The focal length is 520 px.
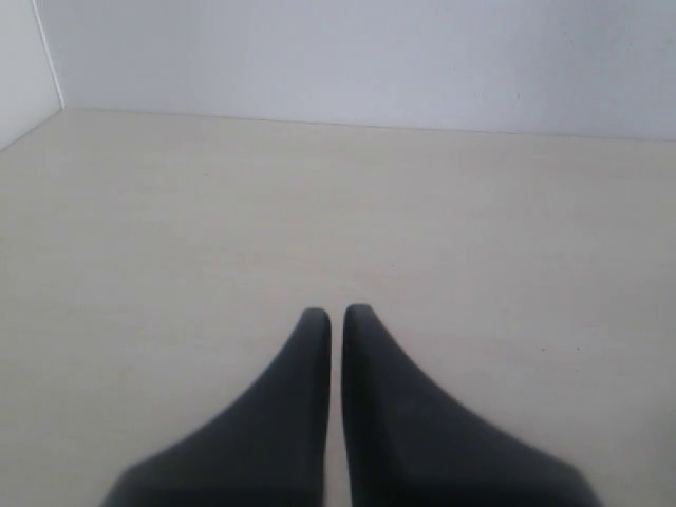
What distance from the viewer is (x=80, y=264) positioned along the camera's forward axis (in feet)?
1.43

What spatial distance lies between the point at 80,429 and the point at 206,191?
0.28 m

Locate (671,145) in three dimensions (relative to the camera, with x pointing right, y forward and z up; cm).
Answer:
(40.9, 64.1, 10.3)

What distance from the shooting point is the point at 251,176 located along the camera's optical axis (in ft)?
1.87

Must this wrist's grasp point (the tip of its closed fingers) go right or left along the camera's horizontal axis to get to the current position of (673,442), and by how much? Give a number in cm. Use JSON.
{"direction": "right", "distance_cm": 19.1}

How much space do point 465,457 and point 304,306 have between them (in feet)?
1.11

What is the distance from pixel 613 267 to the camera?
43.3 cm

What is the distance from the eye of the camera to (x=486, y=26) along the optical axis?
0.59m

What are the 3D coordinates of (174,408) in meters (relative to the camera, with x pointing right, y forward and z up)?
(-0.098, 0.319, -0.108)

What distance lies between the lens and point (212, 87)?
0.69 meters

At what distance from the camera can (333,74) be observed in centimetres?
65.5

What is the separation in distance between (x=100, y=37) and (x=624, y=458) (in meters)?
0.70

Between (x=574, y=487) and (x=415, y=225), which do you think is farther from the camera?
(x=415, y=225)

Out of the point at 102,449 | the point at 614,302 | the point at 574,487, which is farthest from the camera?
the point at 614,302

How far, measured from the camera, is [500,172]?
1.898 ft

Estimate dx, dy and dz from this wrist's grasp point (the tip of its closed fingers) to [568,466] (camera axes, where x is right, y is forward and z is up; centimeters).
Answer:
(12.6, 16.8, -9.8)

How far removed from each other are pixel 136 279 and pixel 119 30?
15.21 inches

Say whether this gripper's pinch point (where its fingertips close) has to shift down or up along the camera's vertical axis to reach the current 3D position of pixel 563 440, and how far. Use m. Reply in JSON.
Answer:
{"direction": "down", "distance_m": 0.089}

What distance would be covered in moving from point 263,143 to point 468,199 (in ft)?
0.87

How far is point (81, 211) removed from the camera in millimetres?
507

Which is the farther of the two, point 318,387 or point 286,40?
point 286,40

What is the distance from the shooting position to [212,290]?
41.0 centimetres

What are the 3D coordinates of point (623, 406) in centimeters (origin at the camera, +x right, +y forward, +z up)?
(17.6, 32.1, -10.8)

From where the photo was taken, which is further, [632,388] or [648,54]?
[648,54]

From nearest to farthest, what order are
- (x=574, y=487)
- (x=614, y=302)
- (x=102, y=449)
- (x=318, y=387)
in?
(x=574, y=487) < (x=318, y=387) < (x=102, y=449) < (x=614, y=302)

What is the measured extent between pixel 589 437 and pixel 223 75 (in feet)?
1.87

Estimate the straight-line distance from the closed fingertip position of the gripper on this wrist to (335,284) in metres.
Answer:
0.30
